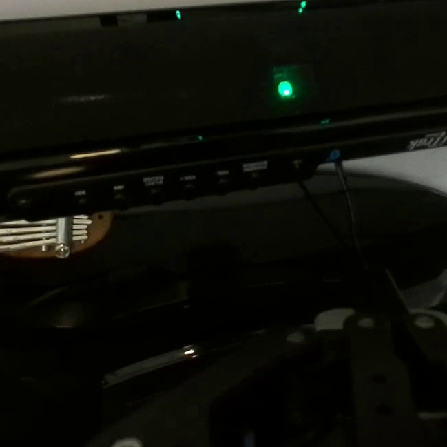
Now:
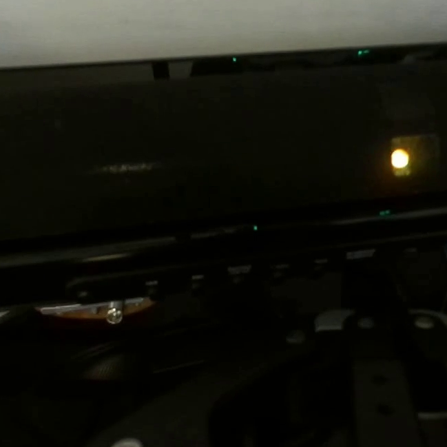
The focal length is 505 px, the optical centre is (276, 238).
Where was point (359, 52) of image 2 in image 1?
[254, 5]
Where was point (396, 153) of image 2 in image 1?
[282, 83]
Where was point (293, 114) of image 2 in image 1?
[195, 54]
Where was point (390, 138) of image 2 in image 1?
[271, 68]
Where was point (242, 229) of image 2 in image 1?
[153, 146]
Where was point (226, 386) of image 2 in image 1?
on the gripper
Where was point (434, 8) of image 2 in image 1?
out of view
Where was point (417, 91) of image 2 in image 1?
[300, 34]
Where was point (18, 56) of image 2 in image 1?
out of view
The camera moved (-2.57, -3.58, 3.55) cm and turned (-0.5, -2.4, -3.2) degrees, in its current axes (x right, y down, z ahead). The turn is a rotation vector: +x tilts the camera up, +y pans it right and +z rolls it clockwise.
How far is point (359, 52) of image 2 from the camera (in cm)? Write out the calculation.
Match in image 1: (254, 5)
Lens distortion: small
With the camera's turn undone = (254, 5) rotated by (0.5, 2.4, 3.2) degrees = (288, -1)
Disparity in x = 288 - 359 = -71 px
Pixels from centre = 288 - 276 = 12 px
Depth = (focal length * move right - pixels from centre * move ahead) / disparity = (505 * (-2.57) - 12 * 3.55) / (-71) = (-1297.85 - 42.6) / (-71) = -1340.45 / (-71) = 18.9 cm
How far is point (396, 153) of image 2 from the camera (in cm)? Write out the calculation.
Match in image 1: (282, 83)
Lens distortion: small
With the camera's turn undone = (282, 83) rotated by (0.5, 2.4, 3.2) degrees = (312, 79)
Disparity in x = 312 - 396 = -84 px
Pixels from centre = 312 - 276 = 36 px
Depth = (focal length * move right - pixels from centre * move ahead) / disparity = (505 * (-2.57) - 36 * 3.55) / (-84) = (-1297.85 - 127.8) / (-84) = -1425.65 / (-84) = 17.0 cm
